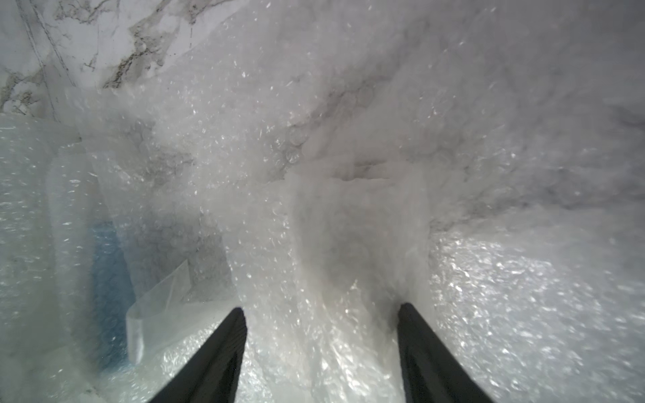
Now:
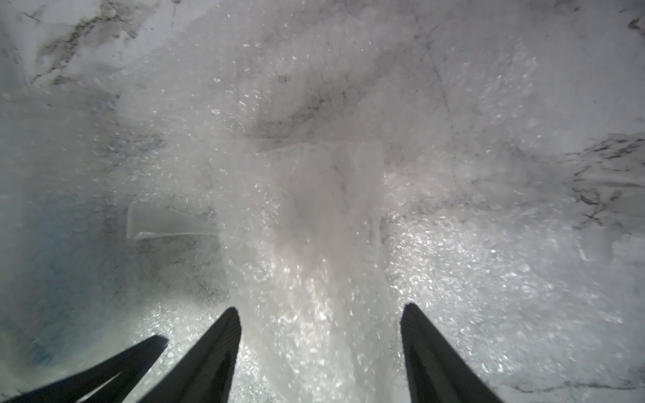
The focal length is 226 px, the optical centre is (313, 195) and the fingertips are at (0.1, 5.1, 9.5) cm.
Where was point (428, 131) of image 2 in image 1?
[483, 107]
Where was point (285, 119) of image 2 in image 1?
[304, 120]
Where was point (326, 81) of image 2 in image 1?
[346, 70]
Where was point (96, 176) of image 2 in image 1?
[140, 198]
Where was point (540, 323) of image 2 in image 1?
out of view
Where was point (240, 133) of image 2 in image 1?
[264, 141]
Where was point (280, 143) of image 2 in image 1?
[302, 148]
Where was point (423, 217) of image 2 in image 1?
[485, 220]
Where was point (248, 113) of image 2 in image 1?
[268, 120]
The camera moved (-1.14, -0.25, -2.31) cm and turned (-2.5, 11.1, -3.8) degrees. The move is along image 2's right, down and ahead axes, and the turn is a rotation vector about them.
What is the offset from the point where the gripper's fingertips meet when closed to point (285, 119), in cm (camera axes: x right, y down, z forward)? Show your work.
Match in image 1: (304, 120)
Lens distortion: small
With the camera's turn undone = (304, 120) rotated by (2.5, -11.1, 3.8) degrees = (264, 105)
Parallax in x = 264 - 285 = -21 px
Pixels from centre = 264 - 313 = -49 px
Depth = (focal length * move right - pixels from centre * move ahead) / parallax = (226 * (-1.14) - (-49) * (-2.31)) / (-21) = (-257.64 - 113.19) / (-21) = -370.83 / (-21) = 17.7 cm
Right of the camera ≈ -2.2 cm
Down from the camera ≈ -5.6 cm
From the fingertips = (right, down, depth) - fingertips = (-2.2, -5.6, 17.7) - (0.1, 5.1, 9.5) = (-2.3, -10.7, 8.2) cm
Between the fingers? no
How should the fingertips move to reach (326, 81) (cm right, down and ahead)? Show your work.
Match in image 1: (346, 70)
Lens distortion: small
With the camera's turn undone = (346, 70) rotated by (2.5, -11.1, 3.8) degrees = (311, 60)
Parallax in y = 60 - 81 = -21 px
Pixels from centre = 60 - 195 = -135 px
Depth = (focal length * move down - pixels from centre * move ahead) / parallax = (226 * (-0.25) - (-135) * (-2.31)) / (-21) = (-56.5 - 311.85) / (-21) = -368.35 / (-21) = 17.5 cm
Right of the camera ≈ 1.0 cm
Down from the camera ≈ -8.3 cm
From the fingertips = (right, down, depth) - fingertips = (1.0, -8.3, 17.5) - (0.1, 5.1, 9.5) = (0.9, -13.4, 8.0) cm
Between the fingers? no
